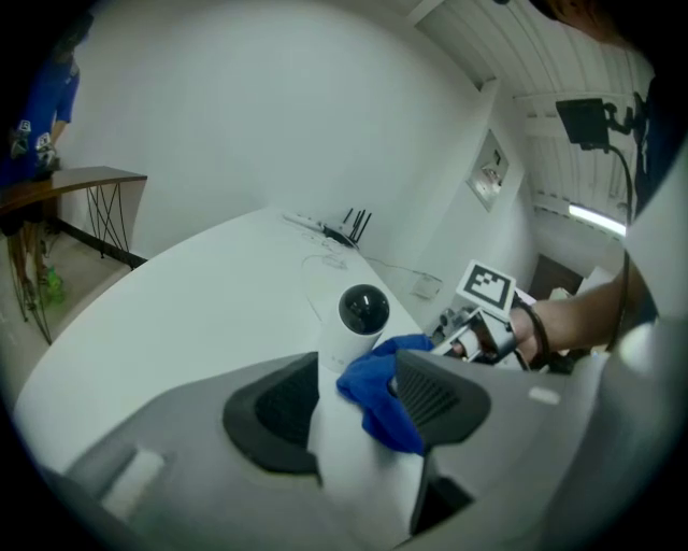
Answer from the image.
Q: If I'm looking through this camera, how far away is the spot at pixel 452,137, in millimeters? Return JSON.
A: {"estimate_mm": 897}
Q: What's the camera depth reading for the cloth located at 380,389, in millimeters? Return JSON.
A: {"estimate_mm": 140}
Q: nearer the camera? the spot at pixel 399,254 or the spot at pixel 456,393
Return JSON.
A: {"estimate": "spot at pixel 456,393"}
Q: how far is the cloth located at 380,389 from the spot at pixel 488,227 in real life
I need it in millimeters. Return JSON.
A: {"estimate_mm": 1689}
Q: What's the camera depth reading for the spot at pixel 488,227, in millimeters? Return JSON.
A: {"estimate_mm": 1169}
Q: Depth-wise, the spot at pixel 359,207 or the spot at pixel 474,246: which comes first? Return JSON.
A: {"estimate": "spot at pixel 359,207"}
